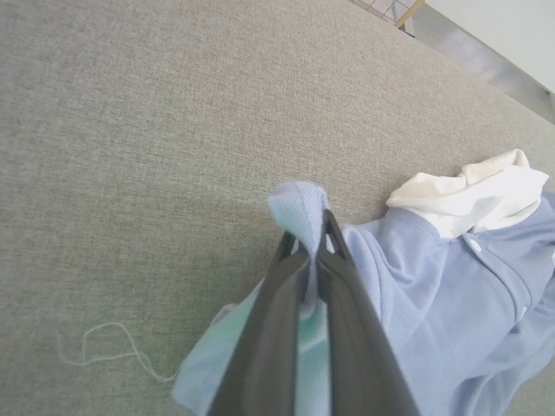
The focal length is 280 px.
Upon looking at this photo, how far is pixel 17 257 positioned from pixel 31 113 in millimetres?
70

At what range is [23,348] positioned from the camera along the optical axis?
0.13m

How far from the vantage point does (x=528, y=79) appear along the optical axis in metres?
1.12

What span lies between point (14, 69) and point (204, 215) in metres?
0.12

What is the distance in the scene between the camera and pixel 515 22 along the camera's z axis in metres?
0.87

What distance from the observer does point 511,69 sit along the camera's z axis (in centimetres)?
107.6

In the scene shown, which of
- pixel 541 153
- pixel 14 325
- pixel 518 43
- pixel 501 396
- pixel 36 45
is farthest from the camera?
pixel 518 43

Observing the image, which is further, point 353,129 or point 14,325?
point 353,129

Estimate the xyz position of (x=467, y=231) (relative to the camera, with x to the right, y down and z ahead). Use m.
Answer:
(0.157, 0.020, 0.217)

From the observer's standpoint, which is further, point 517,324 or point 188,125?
point 517,324

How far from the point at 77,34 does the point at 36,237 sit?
11.3 cm

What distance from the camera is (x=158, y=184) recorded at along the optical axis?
15.6 cm

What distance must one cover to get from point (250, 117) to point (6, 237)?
137 mm

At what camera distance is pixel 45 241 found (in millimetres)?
135

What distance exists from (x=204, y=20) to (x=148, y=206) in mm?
134

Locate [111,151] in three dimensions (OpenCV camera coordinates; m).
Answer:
(-0.086, -0.030, 0.151)

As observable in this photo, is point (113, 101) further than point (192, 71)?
No

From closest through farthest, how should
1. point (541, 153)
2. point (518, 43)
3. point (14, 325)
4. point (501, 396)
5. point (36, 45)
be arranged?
point (14, 325) < point (36, 45) < point (501, 396) < point (541, 153) < point (518, 43)

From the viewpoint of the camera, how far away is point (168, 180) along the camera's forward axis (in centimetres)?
15.9

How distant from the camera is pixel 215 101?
17.9 cm

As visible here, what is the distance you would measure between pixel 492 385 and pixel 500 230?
12.4 centimetres

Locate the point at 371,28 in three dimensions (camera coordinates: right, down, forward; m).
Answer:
(0.094, -0.181, 0.266)

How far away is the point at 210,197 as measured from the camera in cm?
16.5
